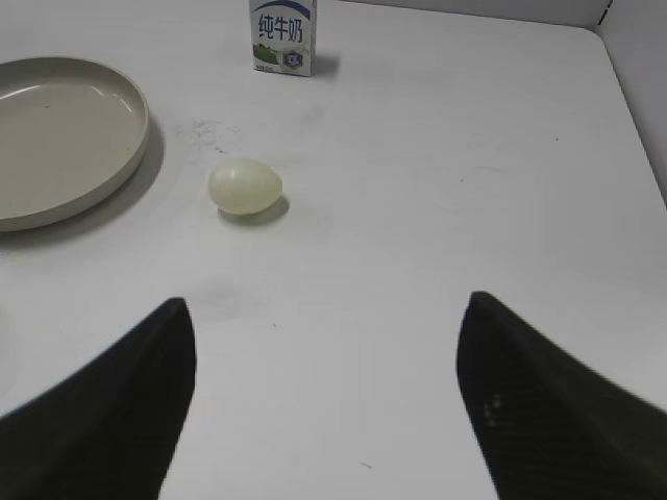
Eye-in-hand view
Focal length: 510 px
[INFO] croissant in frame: 0
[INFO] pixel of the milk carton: <281, 34>
